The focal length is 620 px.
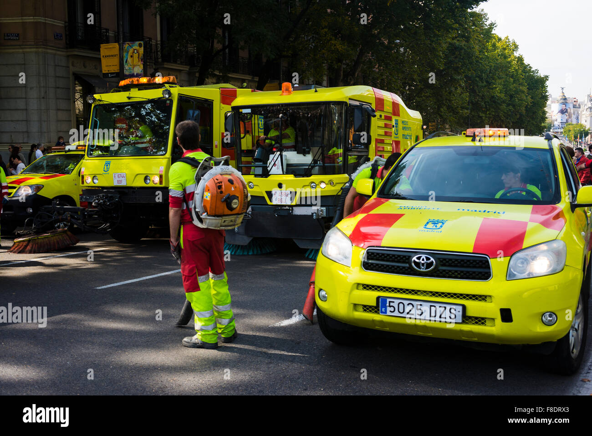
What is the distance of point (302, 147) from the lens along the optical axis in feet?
33.4

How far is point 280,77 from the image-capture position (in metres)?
36.1

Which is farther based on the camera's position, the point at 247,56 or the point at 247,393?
the point at 247,56

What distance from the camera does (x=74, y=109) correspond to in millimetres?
25016

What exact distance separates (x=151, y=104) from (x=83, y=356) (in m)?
6.96

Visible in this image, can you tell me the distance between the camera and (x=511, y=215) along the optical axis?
461cm

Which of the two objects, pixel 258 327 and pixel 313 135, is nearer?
pixel 258 327

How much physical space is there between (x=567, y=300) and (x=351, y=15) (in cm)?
2411

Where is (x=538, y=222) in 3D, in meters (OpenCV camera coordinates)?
(1.72, 0.03, 4.44)

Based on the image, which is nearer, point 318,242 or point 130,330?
point 130,330

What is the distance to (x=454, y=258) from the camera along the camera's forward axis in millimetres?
4156

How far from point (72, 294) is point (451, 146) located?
4.61 meters

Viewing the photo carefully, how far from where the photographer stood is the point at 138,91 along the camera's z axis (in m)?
11.3

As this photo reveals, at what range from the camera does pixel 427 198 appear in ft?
17.2

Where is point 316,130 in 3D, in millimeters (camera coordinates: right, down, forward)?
(328, -1413, 10102)

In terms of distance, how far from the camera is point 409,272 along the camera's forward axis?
4.24 metres

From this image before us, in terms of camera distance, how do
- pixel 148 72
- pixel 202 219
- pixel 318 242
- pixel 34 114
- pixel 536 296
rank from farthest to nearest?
pixel 148 72 > pixel 34 114 > pixel 318 242 > pixel 202 219 > pixel 536 296

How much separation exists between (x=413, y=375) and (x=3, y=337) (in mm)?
3582

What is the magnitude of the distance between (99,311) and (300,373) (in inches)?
112

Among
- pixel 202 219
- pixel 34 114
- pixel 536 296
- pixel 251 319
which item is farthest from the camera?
pixel 34 114

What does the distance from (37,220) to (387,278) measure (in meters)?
8.97

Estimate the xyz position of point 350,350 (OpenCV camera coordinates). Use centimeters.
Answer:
(45, 107, 508)

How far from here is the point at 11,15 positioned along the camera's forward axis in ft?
76.5
